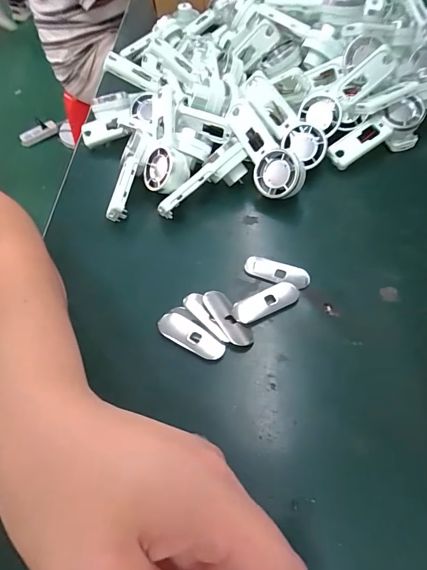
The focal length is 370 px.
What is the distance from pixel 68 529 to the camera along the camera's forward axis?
106 mm

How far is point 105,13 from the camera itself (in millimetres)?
793

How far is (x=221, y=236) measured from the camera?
1.020 ft

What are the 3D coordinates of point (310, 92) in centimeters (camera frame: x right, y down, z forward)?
(8.9, -17.5, 33.4)

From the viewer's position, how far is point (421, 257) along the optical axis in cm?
27.7

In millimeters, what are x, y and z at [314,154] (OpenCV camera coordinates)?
(90, -116, 324)

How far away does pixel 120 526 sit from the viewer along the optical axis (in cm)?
10.9

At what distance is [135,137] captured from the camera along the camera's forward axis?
338mm

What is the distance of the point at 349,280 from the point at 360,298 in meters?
0.018

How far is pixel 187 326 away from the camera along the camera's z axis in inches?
10.20

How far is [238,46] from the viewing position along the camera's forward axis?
1.257 feet

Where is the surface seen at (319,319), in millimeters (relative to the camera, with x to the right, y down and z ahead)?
(74, 24, 255)

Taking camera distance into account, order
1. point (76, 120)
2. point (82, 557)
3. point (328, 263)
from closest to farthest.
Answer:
point (82, 557)
point (328, 263)
point (76, 120)

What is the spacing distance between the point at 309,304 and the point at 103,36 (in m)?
0.856

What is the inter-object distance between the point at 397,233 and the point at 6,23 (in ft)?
8.516

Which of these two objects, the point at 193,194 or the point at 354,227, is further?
the point at 193,194

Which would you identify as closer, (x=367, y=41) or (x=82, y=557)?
(x=82, y=557)

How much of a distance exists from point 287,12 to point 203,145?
0.162 meters

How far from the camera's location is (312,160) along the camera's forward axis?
32.6 centimetres

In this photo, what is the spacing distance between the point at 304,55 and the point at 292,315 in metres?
0.265

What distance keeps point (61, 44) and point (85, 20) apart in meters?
0.079

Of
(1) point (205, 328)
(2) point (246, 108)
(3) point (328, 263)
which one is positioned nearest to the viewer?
(1) point (205, 328)

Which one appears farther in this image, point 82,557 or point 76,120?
point 76,120
